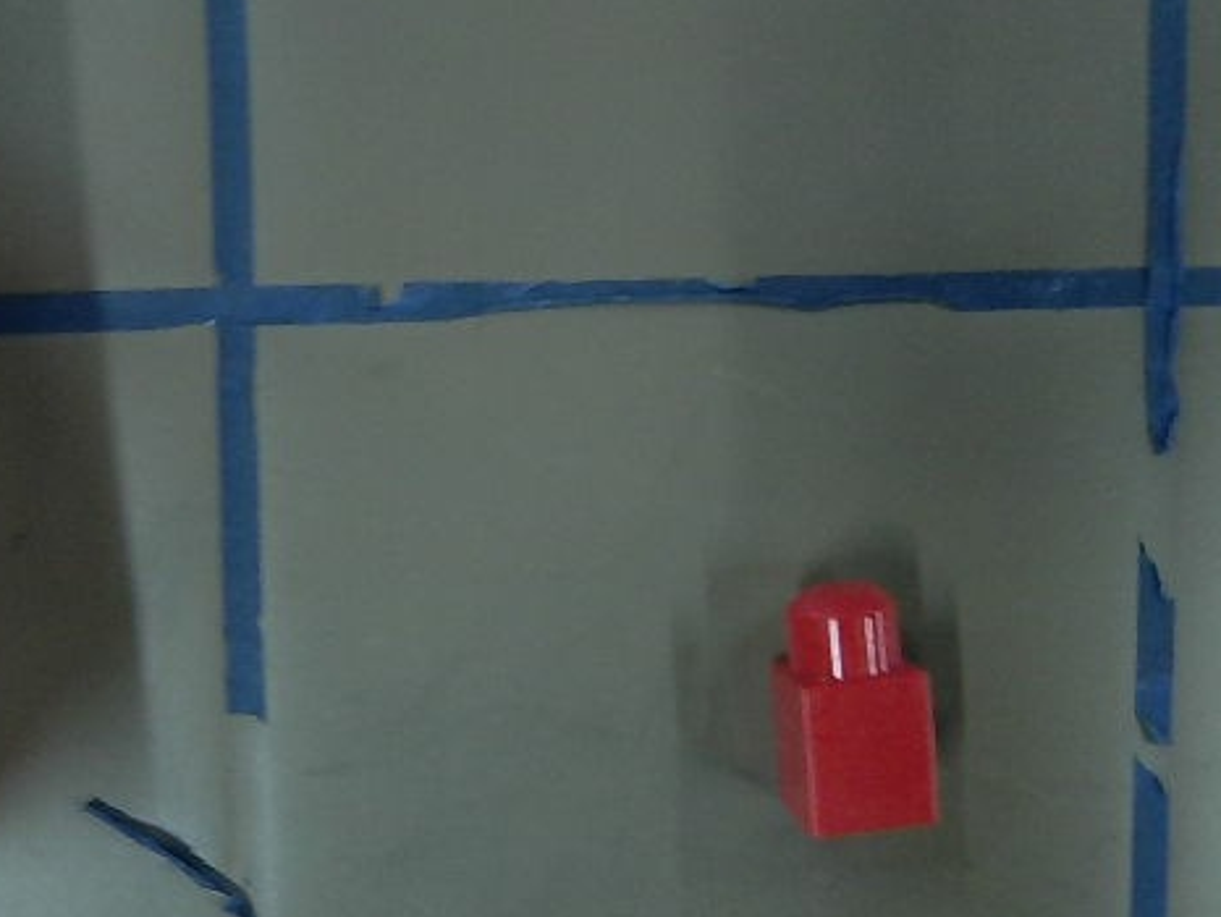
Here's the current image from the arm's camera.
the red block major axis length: 2.3 inches
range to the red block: 11.3 inches
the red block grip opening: 1.5 inches
